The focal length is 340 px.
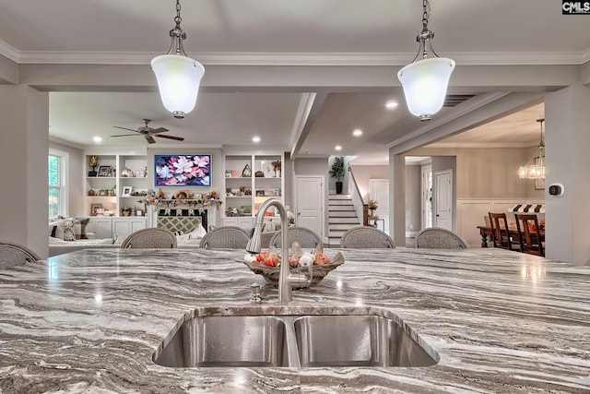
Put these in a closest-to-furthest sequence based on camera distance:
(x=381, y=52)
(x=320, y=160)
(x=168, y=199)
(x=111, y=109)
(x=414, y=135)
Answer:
(x=381, y=52), (x=111, y=109), (x=414, y=135), (x=168, y=199), (x=320, y=160)

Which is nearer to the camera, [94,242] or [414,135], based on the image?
[94,242]

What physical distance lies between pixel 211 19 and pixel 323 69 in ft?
3.46

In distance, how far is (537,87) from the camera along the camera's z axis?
3.04 meters

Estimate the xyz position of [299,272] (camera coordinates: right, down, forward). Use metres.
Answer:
(0.02, 0.28, 1.26)

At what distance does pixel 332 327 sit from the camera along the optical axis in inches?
44.3

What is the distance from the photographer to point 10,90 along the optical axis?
2916mm

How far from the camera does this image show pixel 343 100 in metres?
4.02

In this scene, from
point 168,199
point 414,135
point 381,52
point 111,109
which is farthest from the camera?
point 168,199

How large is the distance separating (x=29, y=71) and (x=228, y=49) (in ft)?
5.75

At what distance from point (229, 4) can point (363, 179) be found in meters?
9.81

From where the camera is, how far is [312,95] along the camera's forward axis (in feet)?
11.9

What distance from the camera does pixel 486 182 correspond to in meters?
7.74

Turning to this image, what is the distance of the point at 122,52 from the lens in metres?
2.88

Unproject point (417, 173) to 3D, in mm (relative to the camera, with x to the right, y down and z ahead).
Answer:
(4122, -809, 11398)

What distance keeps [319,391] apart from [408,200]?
1156 centimetres

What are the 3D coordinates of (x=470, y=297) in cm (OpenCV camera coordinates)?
(63, 36, 121)

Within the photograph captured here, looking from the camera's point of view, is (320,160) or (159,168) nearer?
(159,168)

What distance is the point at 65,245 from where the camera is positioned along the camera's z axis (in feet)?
14.0

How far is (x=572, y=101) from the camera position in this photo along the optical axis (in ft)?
9.76

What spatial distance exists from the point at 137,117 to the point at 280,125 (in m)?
2.24

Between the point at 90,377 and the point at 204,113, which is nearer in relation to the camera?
the point at 90,377

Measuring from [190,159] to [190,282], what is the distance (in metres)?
6.50
